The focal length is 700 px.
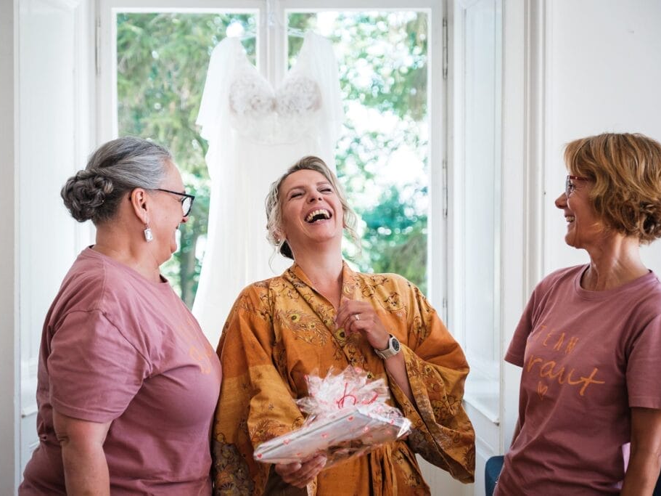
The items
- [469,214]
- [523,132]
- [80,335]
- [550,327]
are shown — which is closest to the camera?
[80,335]

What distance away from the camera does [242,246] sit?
2955mm

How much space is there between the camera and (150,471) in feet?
4.91

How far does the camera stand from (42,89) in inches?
102

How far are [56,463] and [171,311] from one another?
0.40 metres

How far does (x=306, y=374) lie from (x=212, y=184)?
1.40m

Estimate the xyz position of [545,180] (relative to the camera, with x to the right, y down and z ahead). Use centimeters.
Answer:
(72, -23, 237)

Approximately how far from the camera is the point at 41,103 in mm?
2590

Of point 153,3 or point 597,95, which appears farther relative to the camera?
point 153,3

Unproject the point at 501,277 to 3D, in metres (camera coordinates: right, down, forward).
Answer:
(0.59, 0.10, 2.45)

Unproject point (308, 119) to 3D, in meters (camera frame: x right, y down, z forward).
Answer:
(-0.09, -0.55, 2.99)

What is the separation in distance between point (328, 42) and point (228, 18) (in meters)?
0.51

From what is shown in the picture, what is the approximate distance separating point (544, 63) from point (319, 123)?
994 millimetres

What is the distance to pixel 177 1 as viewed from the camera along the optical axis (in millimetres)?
3083

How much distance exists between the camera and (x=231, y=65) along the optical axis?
9.79ft

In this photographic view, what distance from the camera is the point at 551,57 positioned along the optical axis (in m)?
2.38

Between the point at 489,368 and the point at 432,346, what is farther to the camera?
the point at 489,368

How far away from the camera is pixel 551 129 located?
238cm

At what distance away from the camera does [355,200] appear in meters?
3.28

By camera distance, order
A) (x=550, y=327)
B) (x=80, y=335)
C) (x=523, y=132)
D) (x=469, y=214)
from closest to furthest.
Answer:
(x=80, y=335)
(x=550, y=327)
(x=523, y=132)
(x=469, y=214)

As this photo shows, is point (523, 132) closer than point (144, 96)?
Yes

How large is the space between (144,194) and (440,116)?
6.16 ft

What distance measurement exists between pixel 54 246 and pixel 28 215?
0.29 metres
